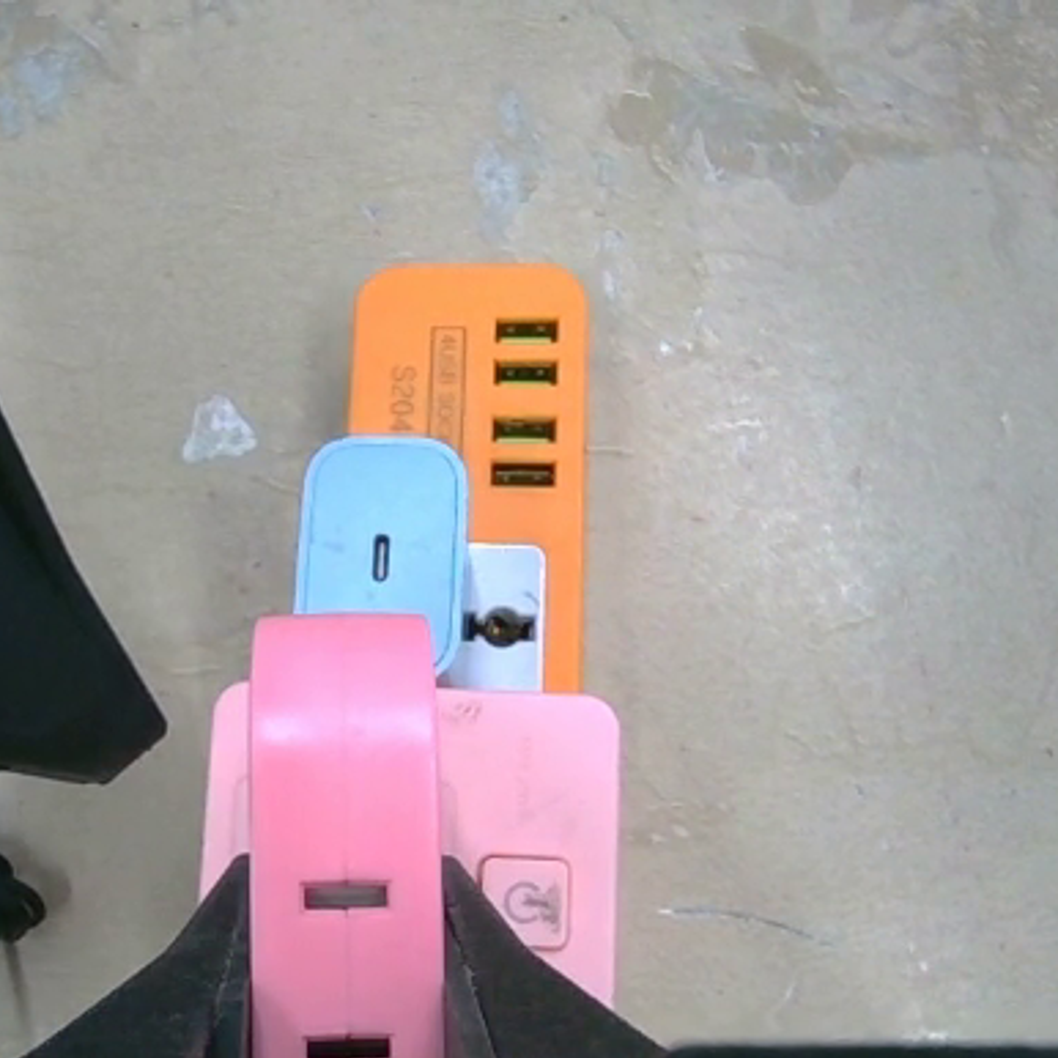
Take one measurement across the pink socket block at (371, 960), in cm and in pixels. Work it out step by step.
Real span ≈ 1.6 cm
Edges: (251, 964), (440, 958)
Span in the image = √((440 − 251)² + (964 − 958)²) = 189 px
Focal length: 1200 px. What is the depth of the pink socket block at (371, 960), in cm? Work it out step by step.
Depth = focal length × real span ÷ span in the image = 1200 × 1.6 ÷ 189 = 10.2 cm
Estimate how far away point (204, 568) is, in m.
0.274
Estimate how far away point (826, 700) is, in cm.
25.6
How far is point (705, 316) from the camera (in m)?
0.275
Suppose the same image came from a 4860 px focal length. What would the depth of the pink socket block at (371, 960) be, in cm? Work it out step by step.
Depth = focal length × real span ÷ span in the image = 4860 × 1.6 ÷ 189 = 41.1 cm
